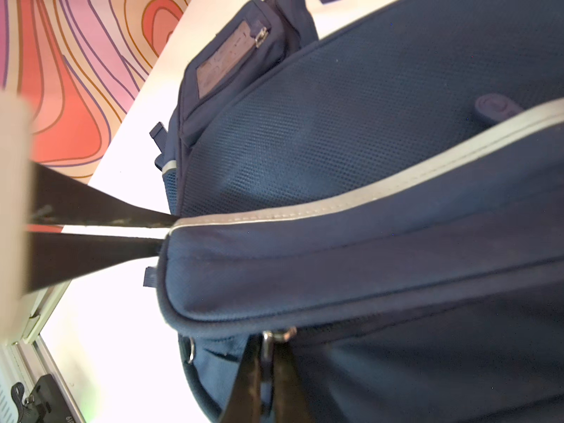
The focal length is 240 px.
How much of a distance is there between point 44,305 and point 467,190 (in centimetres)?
54.1

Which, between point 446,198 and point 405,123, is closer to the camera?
point 446,198

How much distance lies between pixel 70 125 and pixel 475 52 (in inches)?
21.58

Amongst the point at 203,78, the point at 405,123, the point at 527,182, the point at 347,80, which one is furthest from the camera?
the point at 203,78

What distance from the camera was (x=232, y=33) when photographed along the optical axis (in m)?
0.206

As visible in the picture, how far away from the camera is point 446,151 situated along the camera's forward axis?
0.280ft

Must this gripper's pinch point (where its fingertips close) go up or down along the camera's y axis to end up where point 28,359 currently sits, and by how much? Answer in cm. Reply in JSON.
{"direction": "down", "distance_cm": 17.2}

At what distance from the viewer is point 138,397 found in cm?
28.7

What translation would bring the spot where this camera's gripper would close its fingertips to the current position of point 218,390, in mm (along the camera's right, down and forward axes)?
(-21, 22, 7)

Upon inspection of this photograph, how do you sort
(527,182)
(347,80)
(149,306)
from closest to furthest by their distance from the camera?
(527,182) < (347,80) < (149,306)

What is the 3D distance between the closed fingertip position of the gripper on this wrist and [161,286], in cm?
5.0

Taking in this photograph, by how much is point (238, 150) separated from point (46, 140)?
0.457m

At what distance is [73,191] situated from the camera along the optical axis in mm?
87

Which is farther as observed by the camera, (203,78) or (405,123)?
(203,78)

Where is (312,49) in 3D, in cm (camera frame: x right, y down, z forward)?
(1.7, -9.0, 14.1)

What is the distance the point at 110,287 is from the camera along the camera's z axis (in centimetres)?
33.7

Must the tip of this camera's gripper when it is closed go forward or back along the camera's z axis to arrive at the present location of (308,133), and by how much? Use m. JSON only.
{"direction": "forward", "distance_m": 0.022}

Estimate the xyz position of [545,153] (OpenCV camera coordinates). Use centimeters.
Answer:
(7.7, -1.6, 7.4)

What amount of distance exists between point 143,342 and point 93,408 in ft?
0.371

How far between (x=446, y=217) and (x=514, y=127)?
0.035 metres

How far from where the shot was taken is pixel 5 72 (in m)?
0.312

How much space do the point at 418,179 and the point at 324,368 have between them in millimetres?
71

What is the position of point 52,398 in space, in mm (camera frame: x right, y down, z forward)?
(-324, 247, 316)

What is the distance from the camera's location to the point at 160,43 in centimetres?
45.7

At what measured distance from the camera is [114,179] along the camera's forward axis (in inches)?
15.03

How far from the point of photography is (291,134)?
0.395ft
